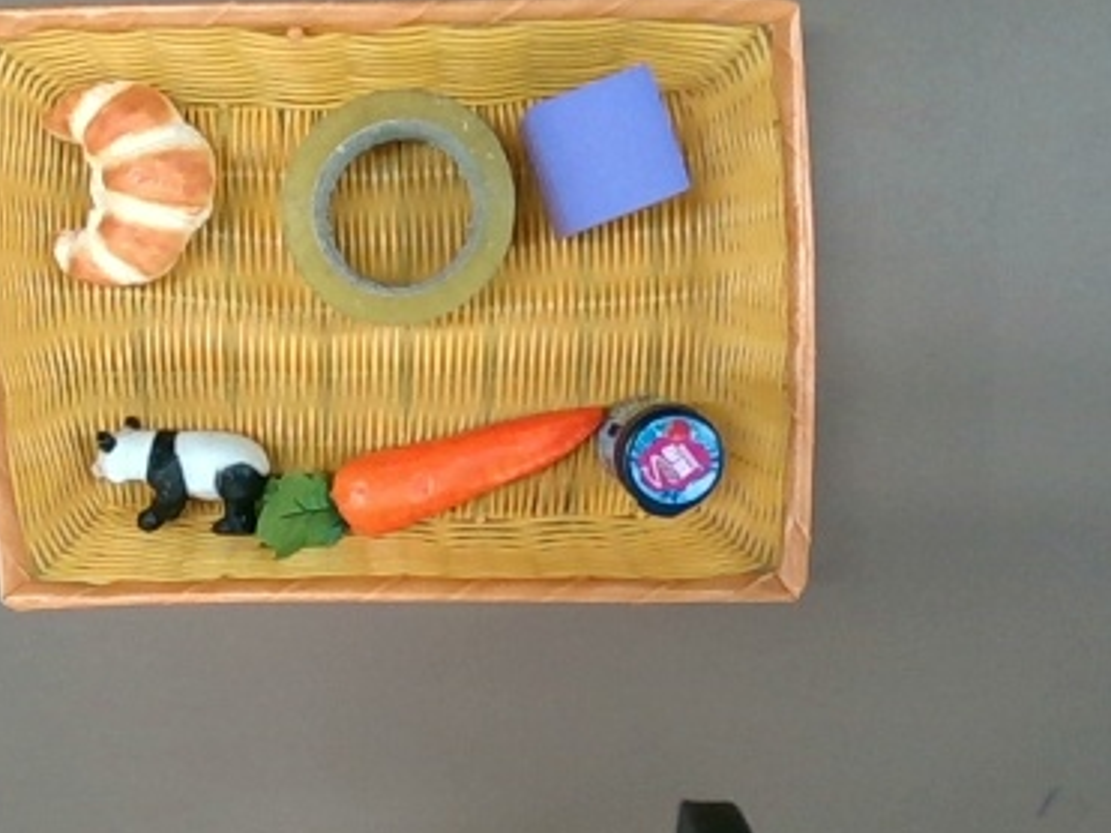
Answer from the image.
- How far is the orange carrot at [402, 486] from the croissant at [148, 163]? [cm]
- approx. 20.0 cm
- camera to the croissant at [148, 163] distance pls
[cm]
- approx. 55.4 cm
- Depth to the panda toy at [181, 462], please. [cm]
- approx. 59.2 cm
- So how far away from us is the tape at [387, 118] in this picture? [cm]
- approx. 54.7 cm
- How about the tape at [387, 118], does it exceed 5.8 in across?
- nope
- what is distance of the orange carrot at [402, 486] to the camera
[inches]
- approx. 23.1 in
